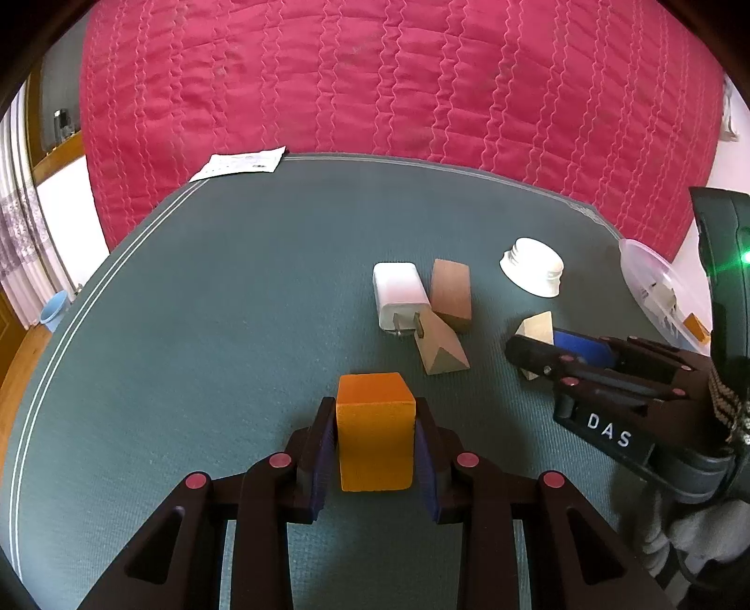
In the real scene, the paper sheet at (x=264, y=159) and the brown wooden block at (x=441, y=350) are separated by 425 millimeters, point to point.
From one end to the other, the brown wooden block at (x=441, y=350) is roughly 38 millimeters.
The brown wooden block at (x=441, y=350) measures 23 millimeters across.
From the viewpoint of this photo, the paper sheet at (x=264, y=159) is 380 millimeters away.
